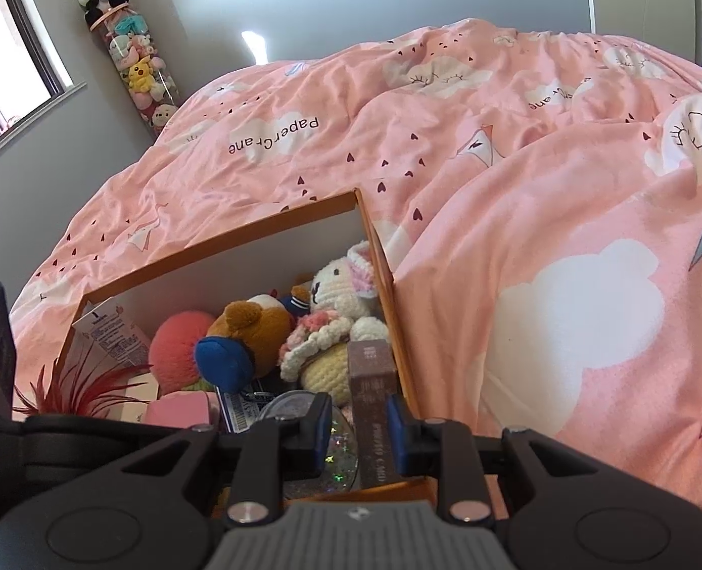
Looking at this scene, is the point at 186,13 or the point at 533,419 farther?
the point at 186,13

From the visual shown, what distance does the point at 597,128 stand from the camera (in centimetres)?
36.7

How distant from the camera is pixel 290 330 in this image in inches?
11.02

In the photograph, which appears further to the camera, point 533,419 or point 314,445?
point 533,419

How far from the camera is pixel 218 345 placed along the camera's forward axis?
0.245 meters

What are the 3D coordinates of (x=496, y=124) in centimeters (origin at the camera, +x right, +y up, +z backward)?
(21.0, 23.9, -49.3)

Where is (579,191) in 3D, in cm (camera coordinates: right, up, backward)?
(20.4, 8.8, -29.1)

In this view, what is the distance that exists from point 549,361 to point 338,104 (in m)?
0.598

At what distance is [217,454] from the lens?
0.081 meters

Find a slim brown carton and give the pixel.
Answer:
[374,402]

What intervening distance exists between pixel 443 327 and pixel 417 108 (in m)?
0.434

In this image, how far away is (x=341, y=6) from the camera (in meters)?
1.585

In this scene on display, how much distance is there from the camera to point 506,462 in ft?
0.253

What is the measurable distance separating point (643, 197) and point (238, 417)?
1.141 ft

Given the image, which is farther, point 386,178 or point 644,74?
point 644,74

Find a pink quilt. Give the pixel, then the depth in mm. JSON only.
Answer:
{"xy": [569, 216], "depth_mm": 271}

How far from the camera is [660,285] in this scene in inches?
5.92

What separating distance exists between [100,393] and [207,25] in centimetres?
220.6

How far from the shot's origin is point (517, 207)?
0.991 feet
